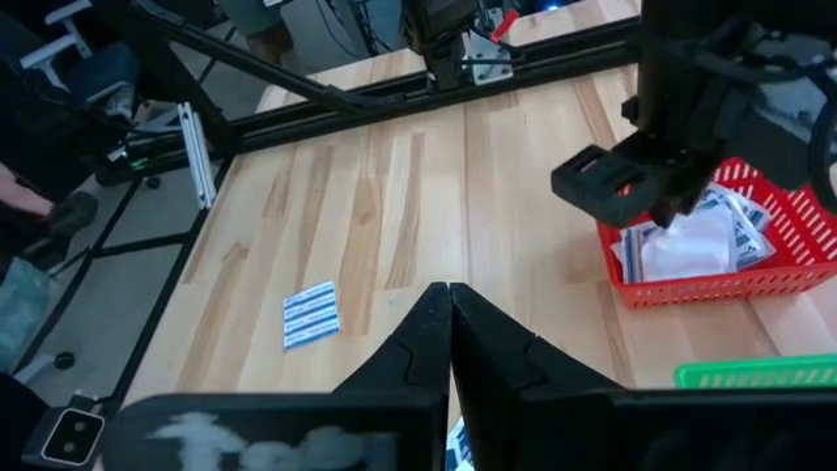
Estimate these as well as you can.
In this image, is the striped white-and-blue packet at (311, 319) narrower than 0.03 m?
A) No
B) Yes
Answer: A
Find which of the red basket at (801, 233) and the striped white-and-blue packet at (311, 319) lies farther from the camera.
A) the striped white-and-blue packet
B) the red basket
Answer: A
